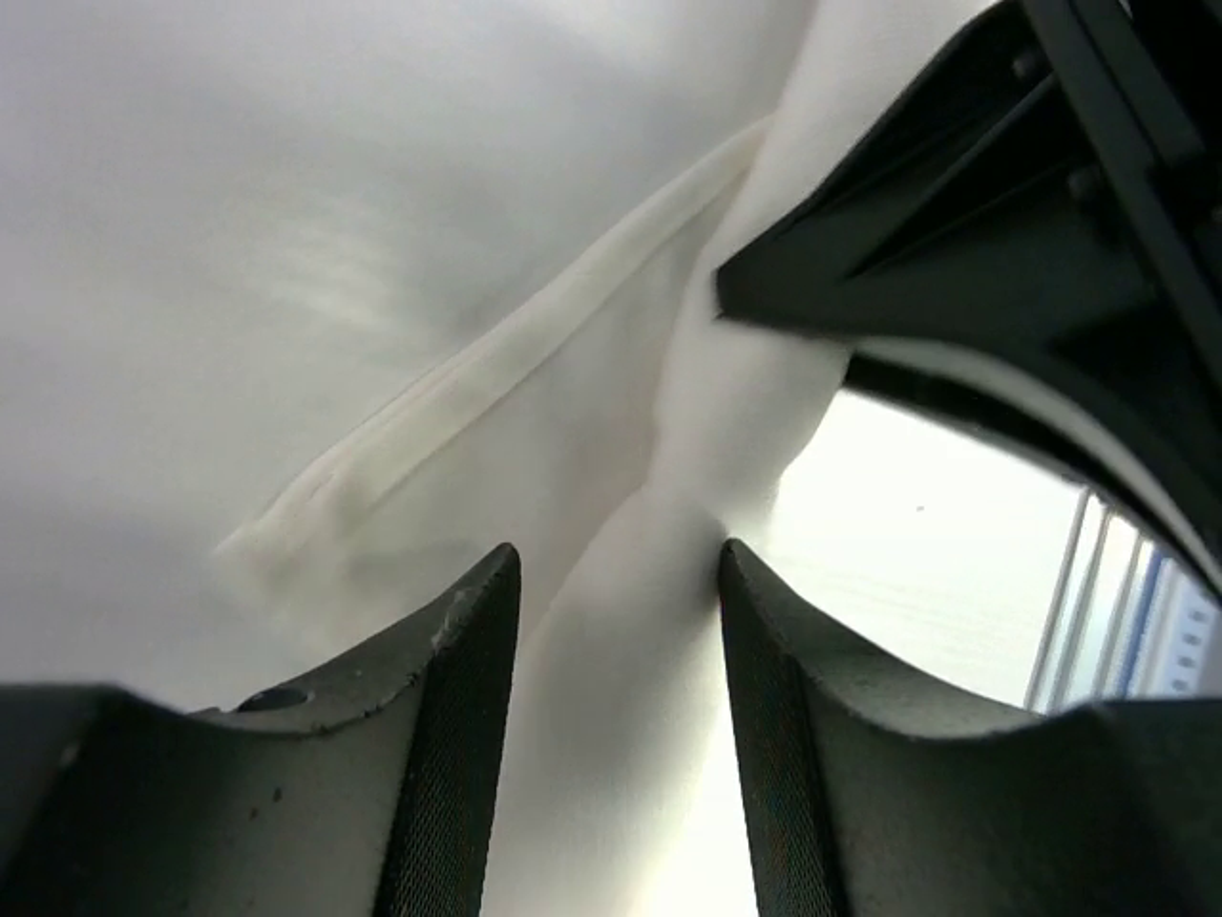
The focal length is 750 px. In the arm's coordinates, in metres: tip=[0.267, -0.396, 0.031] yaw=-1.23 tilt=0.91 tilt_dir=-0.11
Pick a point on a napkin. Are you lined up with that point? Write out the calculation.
Napkin: at (573, 440)
Where the gripper would land if lowered vertically: (566, 537)
Gap right in the image ≈ 0.001 m
Gap up in the image ≈ 0.022 m
Image right, in the arm's axes = (cos(yaw), sin(yaw)) = (cos(-1.23), sin(-1.23)) = (0.334, -0.942)
Image up, in the arm's axes = (-sin(yaw), cos(yaw)) = (0.942, 0.334)
Move = gap right × image right + gap up × image up = 0.001 × (0.334, -0.942) + 0.022 × (0.942, 0.334) = (0.021, 0.006) m
Target = tip + move = (0.267, -0.396) + (0.021, 0.006) = (0.288, -0.390) m
Length of the move = √(0.021² + 0.006²) = 0.022 m
Lined up (within 0.02 m)? 0.022 ≥ 0.02, so no
